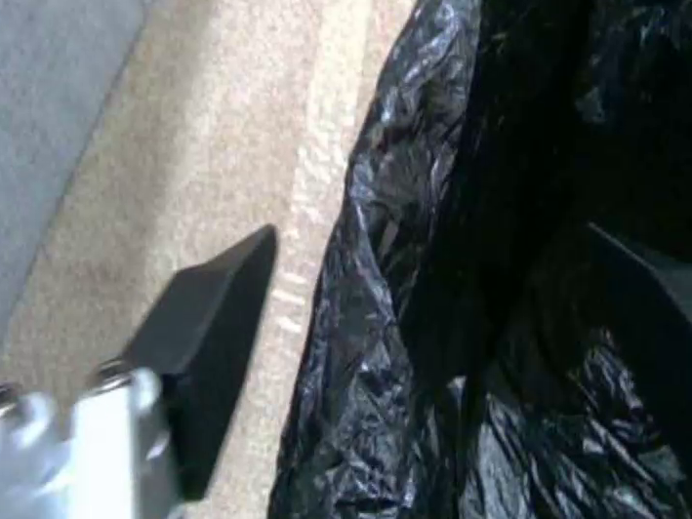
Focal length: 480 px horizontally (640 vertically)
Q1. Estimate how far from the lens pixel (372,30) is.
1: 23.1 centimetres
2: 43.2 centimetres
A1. 2

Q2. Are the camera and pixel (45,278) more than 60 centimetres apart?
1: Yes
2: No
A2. 2

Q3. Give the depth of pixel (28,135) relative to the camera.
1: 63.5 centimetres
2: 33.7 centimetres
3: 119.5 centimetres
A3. 2

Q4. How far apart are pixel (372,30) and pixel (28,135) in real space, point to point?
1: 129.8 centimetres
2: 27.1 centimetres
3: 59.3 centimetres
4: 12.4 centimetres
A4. 2

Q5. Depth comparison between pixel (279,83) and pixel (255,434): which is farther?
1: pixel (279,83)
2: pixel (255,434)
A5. 1

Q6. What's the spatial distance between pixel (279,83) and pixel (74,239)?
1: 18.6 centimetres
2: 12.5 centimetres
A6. 1

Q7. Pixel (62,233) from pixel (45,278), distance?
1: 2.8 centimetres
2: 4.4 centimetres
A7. 1

